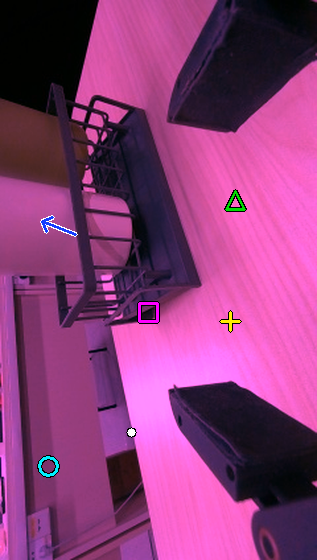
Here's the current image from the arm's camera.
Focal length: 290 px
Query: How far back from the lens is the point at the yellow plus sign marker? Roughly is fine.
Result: 23 centimeters
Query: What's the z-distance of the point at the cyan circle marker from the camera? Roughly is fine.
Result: 123 centimeters
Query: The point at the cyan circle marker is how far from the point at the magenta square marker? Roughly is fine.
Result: 128 centimeters
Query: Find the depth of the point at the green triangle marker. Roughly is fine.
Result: 22 centimeters
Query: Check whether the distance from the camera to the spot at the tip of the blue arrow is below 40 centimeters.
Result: Yes
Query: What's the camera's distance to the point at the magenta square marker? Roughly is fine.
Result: 33 centimeters
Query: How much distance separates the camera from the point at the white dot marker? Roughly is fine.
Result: 186 centimeters
